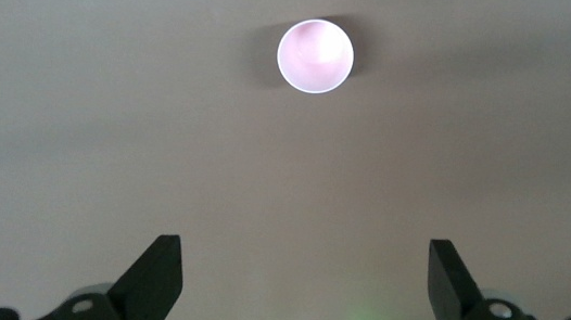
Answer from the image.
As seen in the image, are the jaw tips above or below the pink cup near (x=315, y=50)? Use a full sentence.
In the image, the jaw tips are below the pink cup near (x=315, y=50).

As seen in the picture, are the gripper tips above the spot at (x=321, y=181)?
No.

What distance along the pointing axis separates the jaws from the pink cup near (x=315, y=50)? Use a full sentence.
Ignoring sideways offset, the pink cup near (x=315, y=50) is ahead of the fingertips along the gripper's axis by 0.349 m.

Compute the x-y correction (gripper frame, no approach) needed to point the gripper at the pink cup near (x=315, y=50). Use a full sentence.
It's 0.011 m to the left and 0.095 m up in the gripper's frame.

